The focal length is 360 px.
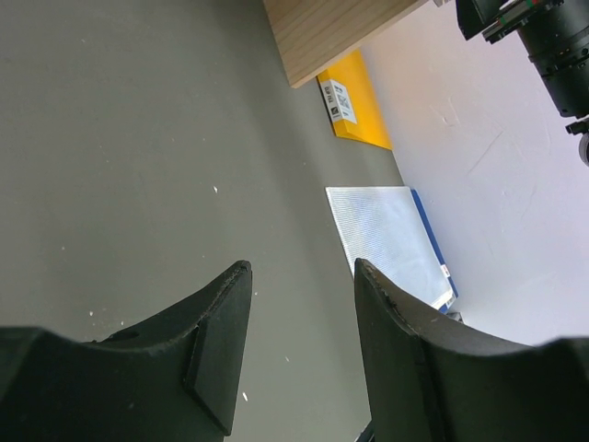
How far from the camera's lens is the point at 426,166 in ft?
2.517

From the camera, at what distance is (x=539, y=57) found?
33.9 cm

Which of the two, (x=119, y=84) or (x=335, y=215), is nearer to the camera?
(x=119, y=84)

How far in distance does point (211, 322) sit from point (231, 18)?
46.1 centimetres

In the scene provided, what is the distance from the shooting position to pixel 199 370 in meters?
0.077

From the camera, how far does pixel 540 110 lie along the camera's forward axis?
0.641 metres

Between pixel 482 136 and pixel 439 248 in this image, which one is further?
pixel 439 248

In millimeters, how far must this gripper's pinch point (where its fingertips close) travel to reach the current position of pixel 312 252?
288

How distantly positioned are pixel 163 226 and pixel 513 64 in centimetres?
68.2

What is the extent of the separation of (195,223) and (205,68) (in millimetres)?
180

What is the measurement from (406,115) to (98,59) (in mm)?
629

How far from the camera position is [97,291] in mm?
237

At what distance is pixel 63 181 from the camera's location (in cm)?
24.1

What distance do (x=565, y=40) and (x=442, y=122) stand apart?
42.1 cm

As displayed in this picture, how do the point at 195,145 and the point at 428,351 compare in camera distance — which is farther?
the point at 195,145

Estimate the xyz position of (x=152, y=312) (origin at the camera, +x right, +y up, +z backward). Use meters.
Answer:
(-0.108, -0.067, -0.262)

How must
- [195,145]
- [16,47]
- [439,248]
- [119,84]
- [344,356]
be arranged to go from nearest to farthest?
[16,47] < [119,84] < [195,145] < [344,356] < [439,248]

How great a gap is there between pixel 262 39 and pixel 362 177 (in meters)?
0.262

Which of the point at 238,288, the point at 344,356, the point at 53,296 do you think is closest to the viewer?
the point at 238,288

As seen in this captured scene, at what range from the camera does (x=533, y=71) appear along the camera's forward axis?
0.636m

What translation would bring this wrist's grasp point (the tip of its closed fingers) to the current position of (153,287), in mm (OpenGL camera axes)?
(-110, -30, -119)

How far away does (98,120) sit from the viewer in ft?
0.896

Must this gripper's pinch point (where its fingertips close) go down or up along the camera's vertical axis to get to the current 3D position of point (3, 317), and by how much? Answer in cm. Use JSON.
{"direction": "down", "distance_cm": 3.4}

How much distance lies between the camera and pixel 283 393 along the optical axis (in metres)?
0.335

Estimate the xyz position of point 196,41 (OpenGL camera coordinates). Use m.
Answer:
(-0.111, 0.194, -0.386)

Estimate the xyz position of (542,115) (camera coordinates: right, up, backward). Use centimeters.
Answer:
(43.9, 19.1, -64.1)

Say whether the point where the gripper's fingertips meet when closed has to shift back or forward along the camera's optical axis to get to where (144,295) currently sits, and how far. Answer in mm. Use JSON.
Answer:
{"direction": "forward", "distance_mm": 112}
